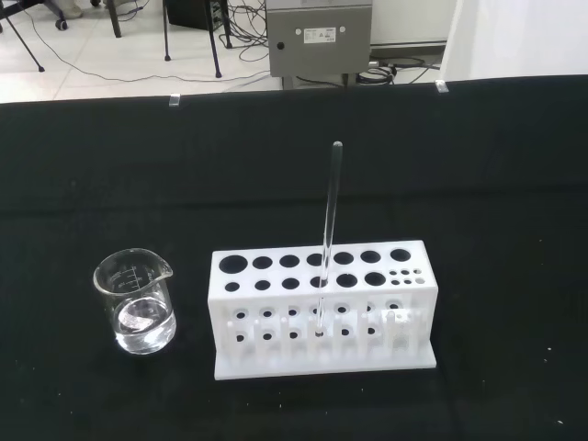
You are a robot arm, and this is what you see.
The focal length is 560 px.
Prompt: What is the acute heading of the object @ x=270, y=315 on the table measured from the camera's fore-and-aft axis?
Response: ~89 deg

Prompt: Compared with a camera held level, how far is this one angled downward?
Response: ~40 deg

